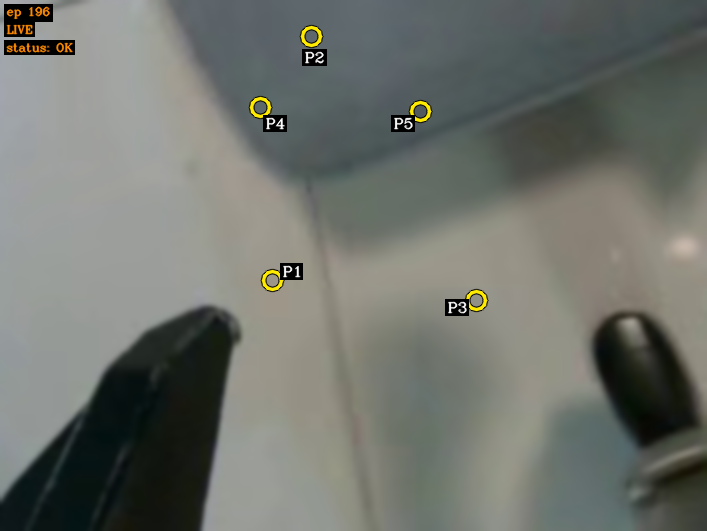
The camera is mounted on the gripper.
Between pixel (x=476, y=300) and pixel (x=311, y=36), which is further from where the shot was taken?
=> pixel (x=476, y=300)
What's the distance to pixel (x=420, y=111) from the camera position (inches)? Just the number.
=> 11.9
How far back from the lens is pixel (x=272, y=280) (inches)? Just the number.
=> 28.0
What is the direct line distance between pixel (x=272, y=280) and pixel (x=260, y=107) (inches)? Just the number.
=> 16.2
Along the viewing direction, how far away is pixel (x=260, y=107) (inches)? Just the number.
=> 12.2
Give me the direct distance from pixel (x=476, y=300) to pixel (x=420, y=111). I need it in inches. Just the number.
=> 14.7
